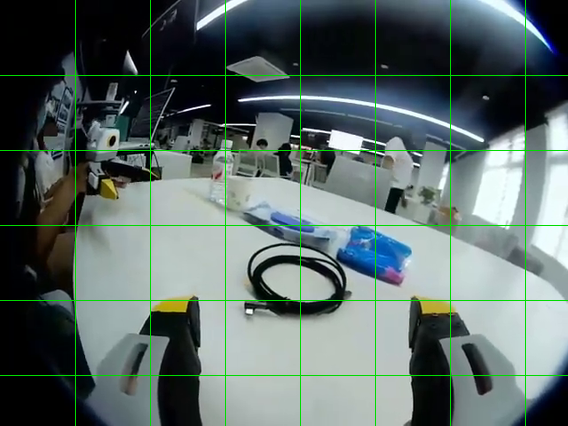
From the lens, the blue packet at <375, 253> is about 1.1 feet away.
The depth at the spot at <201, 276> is 0.7 feet.
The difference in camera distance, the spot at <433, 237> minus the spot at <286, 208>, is 0.3 feet.
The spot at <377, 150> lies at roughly 15.0 feet from the camera.
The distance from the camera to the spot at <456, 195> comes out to 12.3 feet.
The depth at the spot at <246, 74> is 9.7 feet.
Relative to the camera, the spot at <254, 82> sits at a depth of 11.5 feet.
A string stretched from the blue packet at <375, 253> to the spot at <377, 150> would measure 16.4 feet.
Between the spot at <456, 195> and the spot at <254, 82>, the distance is 19.2 feet.
